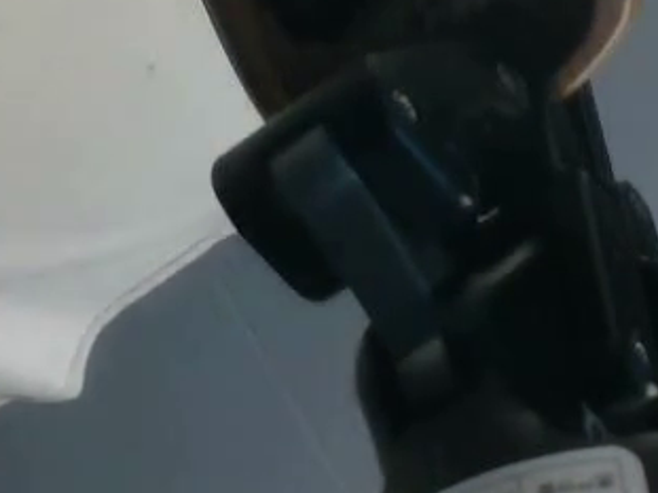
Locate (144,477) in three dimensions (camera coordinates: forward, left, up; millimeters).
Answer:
(1165, 166, -209)

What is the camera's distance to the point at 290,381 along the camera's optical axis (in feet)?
3.79

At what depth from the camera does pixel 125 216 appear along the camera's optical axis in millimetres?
679

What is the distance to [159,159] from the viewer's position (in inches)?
25.05

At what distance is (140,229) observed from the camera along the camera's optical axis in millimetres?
705

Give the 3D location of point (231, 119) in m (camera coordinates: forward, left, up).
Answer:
(0.640, 0.048, 0.063)

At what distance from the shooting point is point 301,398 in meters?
1.15

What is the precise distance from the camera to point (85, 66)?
516 mm

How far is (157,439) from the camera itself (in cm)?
116.4

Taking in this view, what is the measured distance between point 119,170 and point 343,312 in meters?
0.56

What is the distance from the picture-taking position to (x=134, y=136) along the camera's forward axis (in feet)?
1.96

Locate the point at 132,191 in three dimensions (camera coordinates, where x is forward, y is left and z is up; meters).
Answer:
(0.651, 0.099, 0.028)

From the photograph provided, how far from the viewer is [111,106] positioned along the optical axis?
0.56 m
